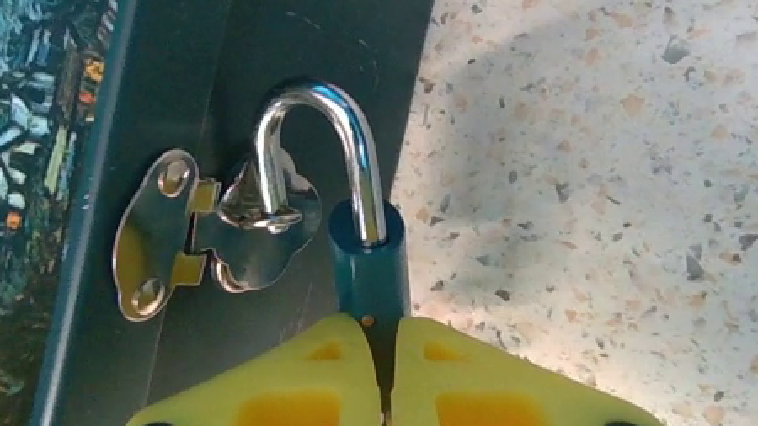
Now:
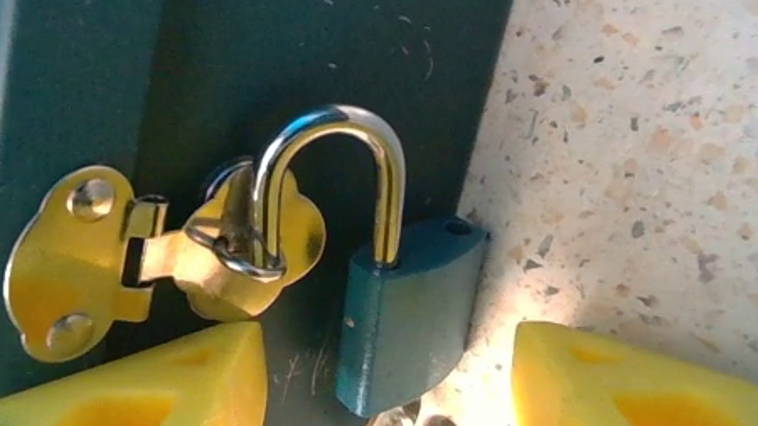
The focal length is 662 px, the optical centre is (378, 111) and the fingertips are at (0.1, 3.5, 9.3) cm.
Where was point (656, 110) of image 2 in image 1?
[515, 90]
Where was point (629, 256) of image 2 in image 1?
[508, 197]
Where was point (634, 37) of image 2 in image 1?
[494, 43]
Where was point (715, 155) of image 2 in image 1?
[558, 116]
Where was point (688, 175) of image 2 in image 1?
[542, 132]
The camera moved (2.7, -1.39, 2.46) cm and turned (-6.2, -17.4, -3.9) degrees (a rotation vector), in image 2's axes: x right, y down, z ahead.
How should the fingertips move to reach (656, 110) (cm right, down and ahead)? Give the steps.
Same point in image 1: (515, 90)
Lens distortion: small
With the camera's turn undone = (515, 90) rotated by (6.2, 17.4, 3.9) degrees = (753, 28)
Parallax in x = 753 − 656 = 97 px
Pixels from centre = 753 − 378 = 375 px
Depth = (focal length × move right − pixels from centre × move ahead) / parallax = (662 × 2.7 − 375 × 2.46) / 97 = (1787.4 − 922.5) / 97 = 864.9 / 97 = 8.9 cm
Right of the camera = (x − centre x) × depth / focal length = (656 − 378) × 8.9 / 662 = 3.7 cm
Down from the camera = (y − centre y) × depth / focal length = (110 − 111) × 8.9 / 662 = 0.0 cm
Offset = (right, down, depth) − fingertips = (3.7, 0.0, 8.9) − (0.1, 3.5, 9.3) = (3.6, -3.5, -0.4) cm
Between the fingers? no
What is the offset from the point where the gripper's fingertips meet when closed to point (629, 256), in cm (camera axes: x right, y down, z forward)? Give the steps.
Same point in image 1: (508, 197)
Lens distortion: small
With the camera's turn undone = (508, 197) rotated by (6.2, 17.4, 3.9) degrees = (730, 147)
Parallax in y = 147 − 256 = -109 px
Pixels from centre = 147 − 111 = 36 px
Depth = (focal length × move down − pixels from centre × move ahead) / parallax = (662 × (-1.39) − 36 × 2.46) / (-109) = (-920.18 − 88.56) / (-109) = -1008.74 / (-109) = 9.3 cm
Right of the camera = (x − centre x) × depth / focal length = (629 − 378) × 9.3 / 662 = 3.5 cm
Down from the camera = (y − centre y) × depth / focal length = (256 − 111) × 9.3 / 662 = 2.0 cm
Offset = (right, down, depth) − fingertips = (3.5, 2.0, 9.3) − (0.1, 3.5, 9.3) = (3.4, -1.5, 0.0) cm
Between the fingers? maybe
